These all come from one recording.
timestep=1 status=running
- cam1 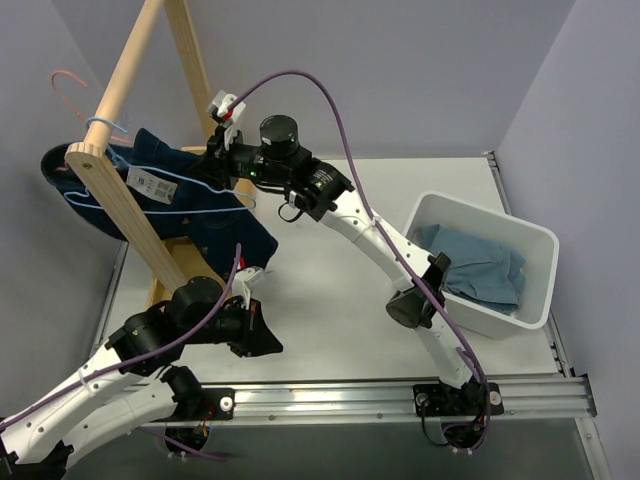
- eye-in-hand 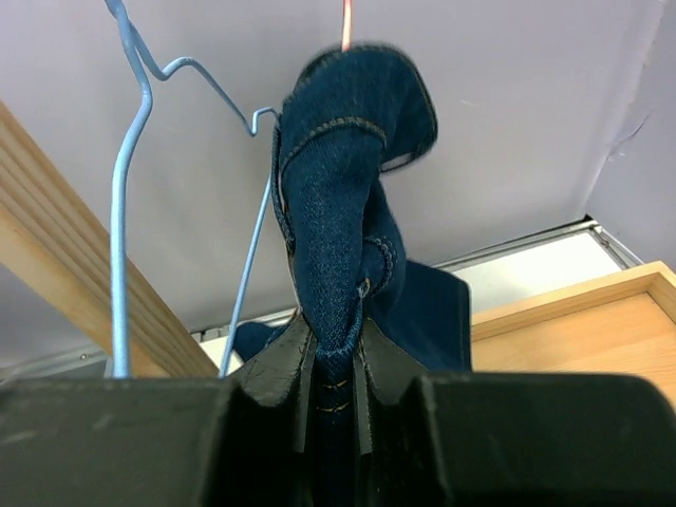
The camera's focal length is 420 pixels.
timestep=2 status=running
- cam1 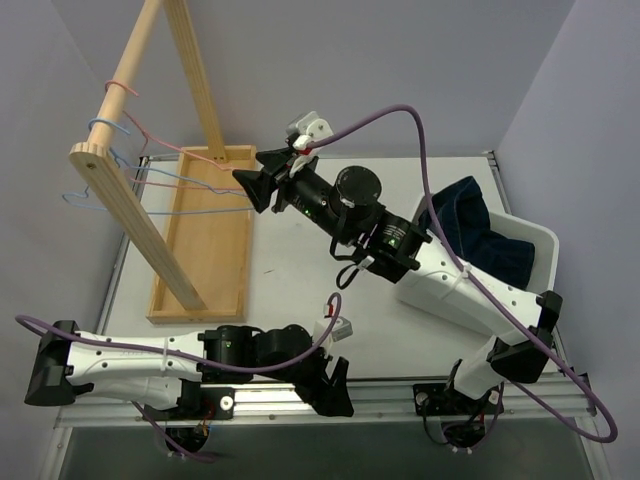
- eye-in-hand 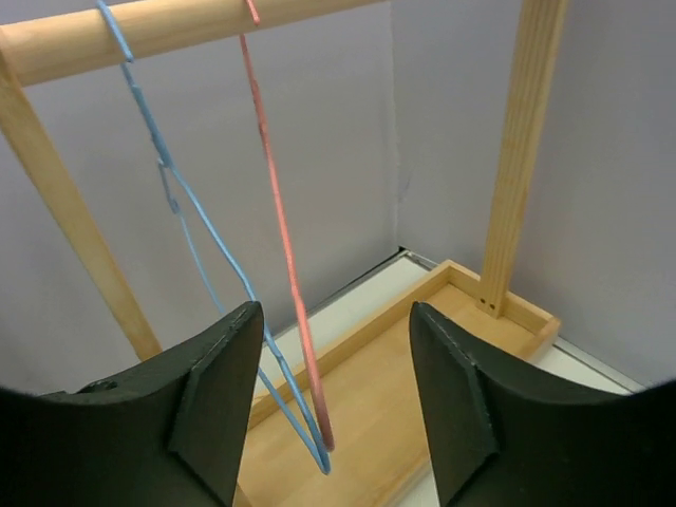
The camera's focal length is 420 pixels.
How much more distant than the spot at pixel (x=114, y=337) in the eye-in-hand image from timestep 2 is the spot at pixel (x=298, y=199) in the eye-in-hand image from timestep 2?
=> 11.5 centimetres more distance.
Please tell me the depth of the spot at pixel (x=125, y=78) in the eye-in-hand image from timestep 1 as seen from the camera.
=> 39.8 centimetres or so.
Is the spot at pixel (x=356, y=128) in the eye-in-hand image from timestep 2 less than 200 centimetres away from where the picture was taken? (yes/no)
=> yes
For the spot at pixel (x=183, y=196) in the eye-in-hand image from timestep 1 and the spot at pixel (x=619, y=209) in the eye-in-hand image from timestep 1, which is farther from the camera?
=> The spot at pixel (x=619, y=209) in the eye-in-hand image from timestep 1 sits farther back.
